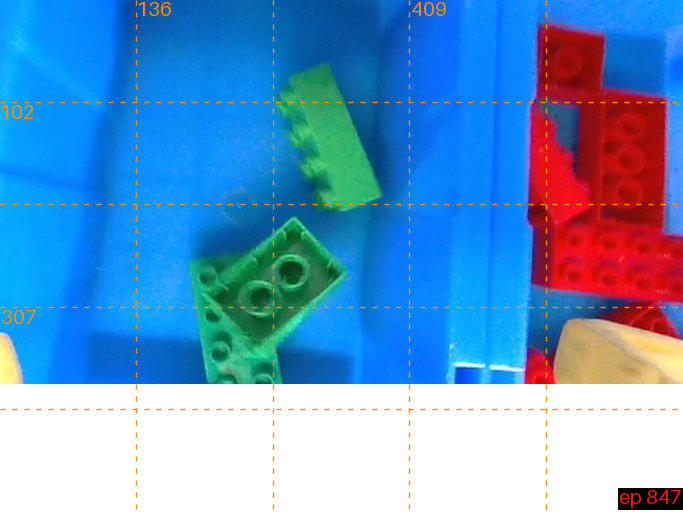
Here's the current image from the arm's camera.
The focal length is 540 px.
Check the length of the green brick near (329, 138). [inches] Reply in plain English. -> Taking its longest dimension, the green brick near (329, 138) measures about 2.5 inches.
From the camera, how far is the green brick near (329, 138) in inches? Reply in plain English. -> Along the camera's viewing axis, the green brick near (329, 138) is 9.2 inches out.
